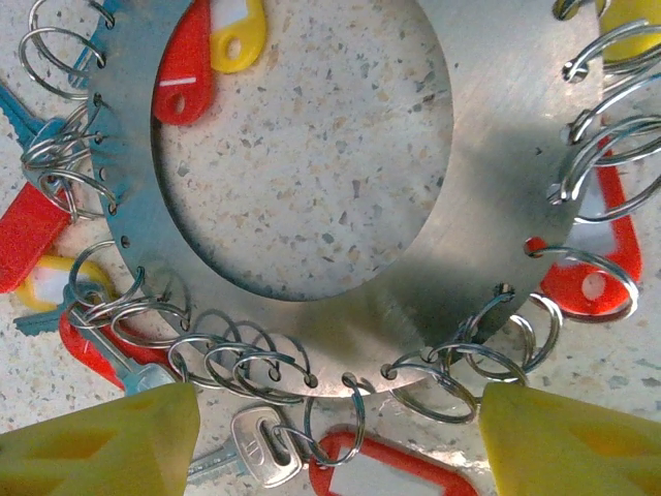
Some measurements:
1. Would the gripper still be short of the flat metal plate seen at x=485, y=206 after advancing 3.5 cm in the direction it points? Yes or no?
No.
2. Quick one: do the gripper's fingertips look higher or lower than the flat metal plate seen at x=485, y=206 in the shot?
Lower.
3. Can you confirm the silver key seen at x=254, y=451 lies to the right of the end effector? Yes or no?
No.
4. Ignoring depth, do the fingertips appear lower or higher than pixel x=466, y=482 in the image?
Higher.
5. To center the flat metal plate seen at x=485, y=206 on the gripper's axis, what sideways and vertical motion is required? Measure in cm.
Right 3.4 cm and up 4.1 cm.
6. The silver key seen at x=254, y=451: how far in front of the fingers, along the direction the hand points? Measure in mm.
Approx. 18 mm.
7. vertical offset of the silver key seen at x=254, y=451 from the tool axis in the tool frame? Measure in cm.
Down 4.1 cm.
